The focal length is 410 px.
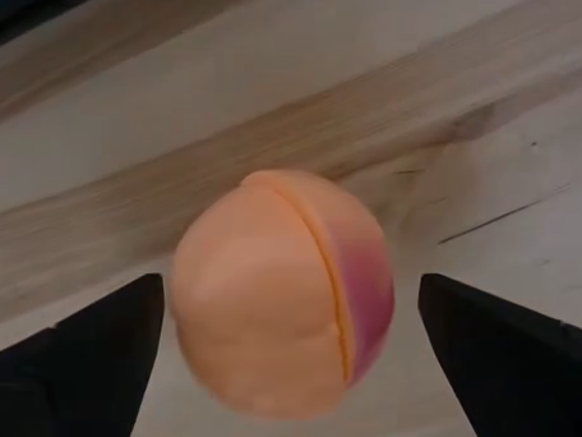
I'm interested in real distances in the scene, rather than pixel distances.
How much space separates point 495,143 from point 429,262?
36 mm

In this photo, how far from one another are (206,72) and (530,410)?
0.099m

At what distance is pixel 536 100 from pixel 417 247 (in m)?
0.047

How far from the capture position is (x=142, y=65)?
0.103m

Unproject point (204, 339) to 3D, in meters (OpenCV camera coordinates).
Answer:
(-0.018, 0.024, 0.082)

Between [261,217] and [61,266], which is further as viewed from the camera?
[61,266]

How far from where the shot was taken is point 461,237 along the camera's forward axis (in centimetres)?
12.0

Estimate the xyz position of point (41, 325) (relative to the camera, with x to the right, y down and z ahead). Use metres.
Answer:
(-0.078, 0.034, 0.123)

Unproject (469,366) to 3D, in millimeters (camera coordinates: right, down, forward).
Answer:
(37, 31, 89)

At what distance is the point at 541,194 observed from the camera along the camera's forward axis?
0.117m

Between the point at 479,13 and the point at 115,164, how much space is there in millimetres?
99

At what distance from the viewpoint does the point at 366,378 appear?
13.3 centimetres

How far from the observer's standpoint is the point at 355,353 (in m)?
0.084

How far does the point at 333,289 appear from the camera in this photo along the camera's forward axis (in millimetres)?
81

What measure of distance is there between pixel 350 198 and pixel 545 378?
4.9 centimetres

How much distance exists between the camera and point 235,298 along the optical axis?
0.079 meters

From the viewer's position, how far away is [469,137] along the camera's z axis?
112mm

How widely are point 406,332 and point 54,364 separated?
0.328 ft

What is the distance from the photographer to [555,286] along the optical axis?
0.412 ft

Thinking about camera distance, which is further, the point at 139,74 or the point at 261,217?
the point at 139,74

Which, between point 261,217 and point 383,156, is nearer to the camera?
point 261,217
